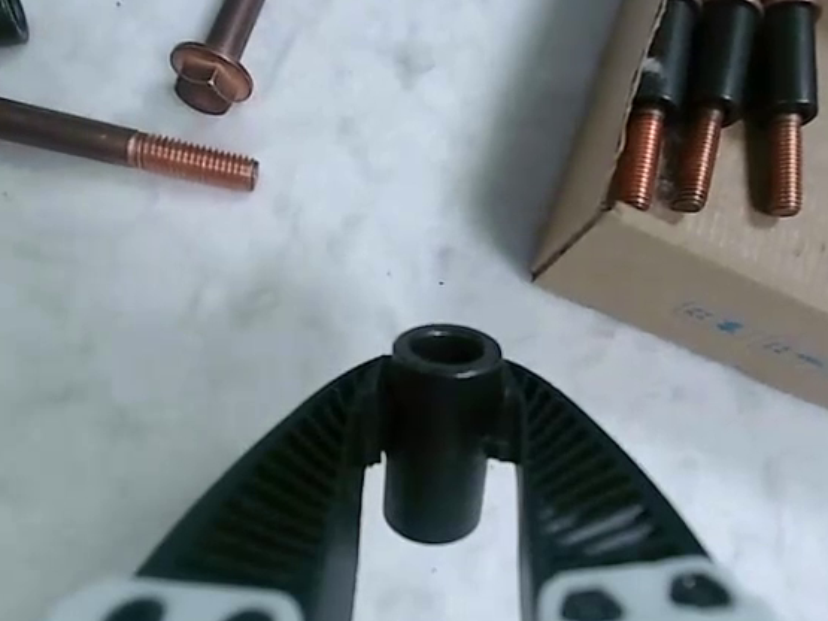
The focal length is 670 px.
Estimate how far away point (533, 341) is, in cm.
18.3
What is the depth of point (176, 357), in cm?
16.4
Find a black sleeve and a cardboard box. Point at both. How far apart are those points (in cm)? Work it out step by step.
Black sleeve: at (439, 450), depth: about 12.1 cm
Cardboard box: at (707, 299), depth: about 15.4 cm
Difference in the image plane: about 6.5 cm
Depth difference = 15.4 - 12.1 = 3.3 cm
Straight-line distance = sqrt(difference in the image plane^2 + depth difference^2) = sqrt(6.5^2 + 3.3^2) = 7.3 cm
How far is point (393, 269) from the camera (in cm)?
18.2
